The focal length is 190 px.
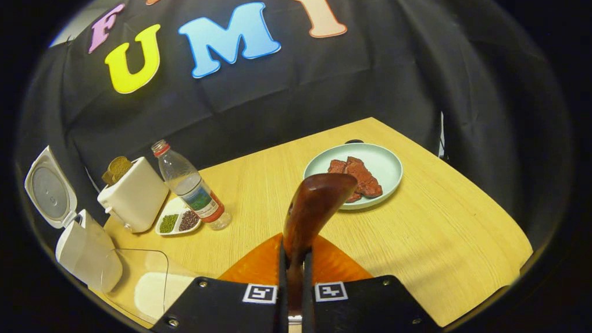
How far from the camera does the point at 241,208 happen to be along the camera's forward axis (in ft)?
1.31

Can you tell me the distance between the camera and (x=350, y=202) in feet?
1.03

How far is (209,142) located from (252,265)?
702 millimetres

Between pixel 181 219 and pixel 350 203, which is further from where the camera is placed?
pixel 181 219

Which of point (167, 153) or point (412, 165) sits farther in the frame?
point (412, 165)

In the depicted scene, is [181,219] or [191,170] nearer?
[191,170]

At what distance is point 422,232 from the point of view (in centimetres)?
21.8

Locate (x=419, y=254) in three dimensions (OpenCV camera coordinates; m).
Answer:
(0.171, 0.142, 0.191)

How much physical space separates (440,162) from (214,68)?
30.24 inches

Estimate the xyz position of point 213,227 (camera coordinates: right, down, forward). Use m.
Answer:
(-0.170, 0.148, 0.347)

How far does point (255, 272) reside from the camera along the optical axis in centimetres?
8.8

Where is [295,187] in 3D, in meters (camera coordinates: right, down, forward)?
(-0.001, 0.052, 0.415)

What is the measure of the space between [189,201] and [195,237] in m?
0.12

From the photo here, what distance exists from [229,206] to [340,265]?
1.222 feet

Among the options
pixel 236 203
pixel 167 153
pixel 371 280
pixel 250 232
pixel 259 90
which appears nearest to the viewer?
pixel 371 280

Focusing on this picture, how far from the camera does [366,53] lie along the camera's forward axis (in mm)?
559

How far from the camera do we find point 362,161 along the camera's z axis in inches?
15.39

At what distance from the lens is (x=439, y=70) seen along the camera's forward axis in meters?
0.42

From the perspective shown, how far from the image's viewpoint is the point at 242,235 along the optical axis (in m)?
0.33

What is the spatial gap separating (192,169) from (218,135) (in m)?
0.43

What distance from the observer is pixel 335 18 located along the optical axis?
48.5 cm

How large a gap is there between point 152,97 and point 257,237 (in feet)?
2.43

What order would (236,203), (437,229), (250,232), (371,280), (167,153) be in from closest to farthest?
(371,280) < (437,229) < (167,153) < (250,232) < (236,203)
